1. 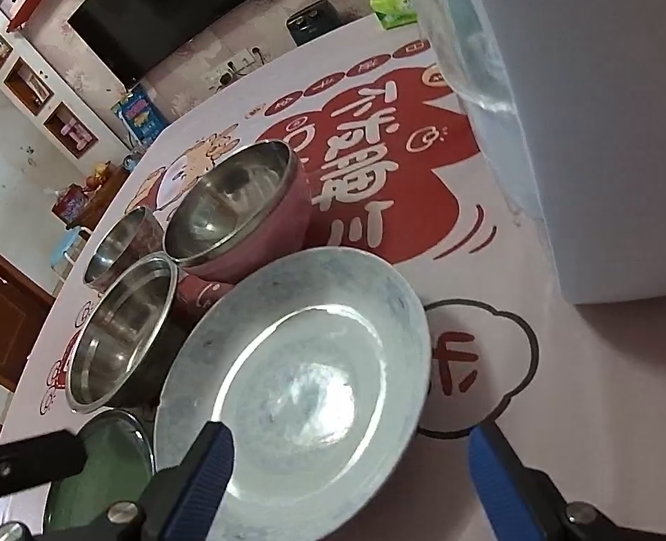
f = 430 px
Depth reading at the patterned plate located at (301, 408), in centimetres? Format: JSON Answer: {"estimate_cm": 22.0}
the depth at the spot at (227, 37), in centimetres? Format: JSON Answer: {"estimate_cm": 192.4}
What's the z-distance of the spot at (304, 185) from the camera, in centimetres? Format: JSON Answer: {"estimate_cm": 28.9}
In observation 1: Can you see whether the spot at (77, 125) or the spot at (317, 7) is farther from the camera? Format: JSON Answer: {"estimate": "spot at (77, 125)"}
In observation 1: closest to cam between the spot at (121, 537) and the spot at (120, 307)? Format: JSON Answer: {"estimate": "spot at (121, 537)"}
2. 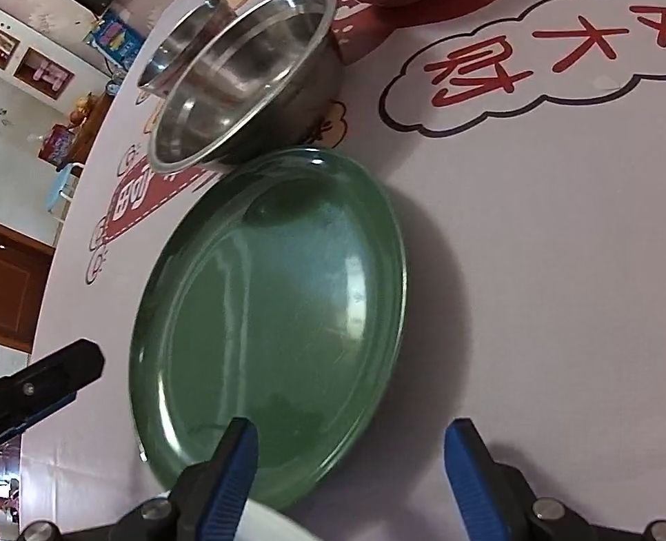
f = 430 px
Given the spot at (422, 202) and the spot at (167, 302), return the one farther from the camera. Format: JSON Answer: {"estimate": "spot at (167, 302)"}
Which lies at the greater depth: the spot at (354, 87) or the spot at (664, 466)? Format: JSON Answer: {"estimate": "spot at (354, 87)"}
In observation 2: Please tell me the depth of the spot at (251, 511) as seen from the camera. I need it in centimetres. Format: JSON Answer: {"estimate_cm": 13.2}
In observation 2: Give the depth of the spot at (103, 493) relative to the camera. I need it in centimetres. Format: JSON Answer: {"estimate_cm": 23.9}
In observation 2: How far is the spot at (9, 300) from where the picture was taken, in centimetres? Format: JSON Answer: {"estimate_cm": 267.6}
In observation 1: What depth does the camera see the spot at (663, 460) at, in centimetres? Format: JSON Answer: {"estimate_cm": 11.4}
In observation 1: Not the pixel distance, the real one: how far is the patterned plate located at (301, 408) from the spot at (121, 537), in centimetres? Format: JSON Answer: {"estimate_cm": 16.2}
